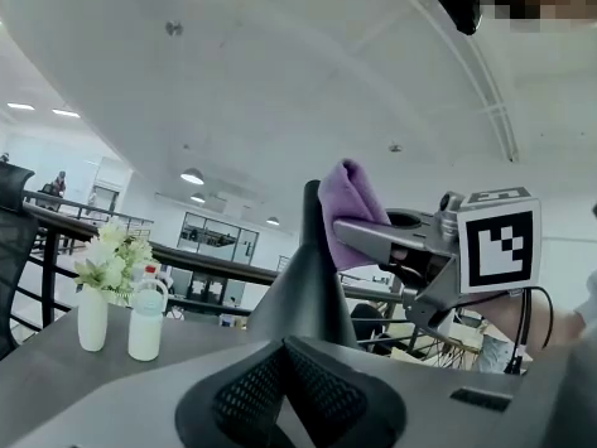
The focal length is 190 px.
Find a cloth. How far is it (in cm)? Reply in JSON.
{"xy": [345, 192], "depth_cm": 18.6}
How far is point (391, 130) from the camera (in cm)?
271.3
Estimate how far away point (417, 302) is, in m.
0.165
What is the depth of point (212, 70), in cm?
216.7
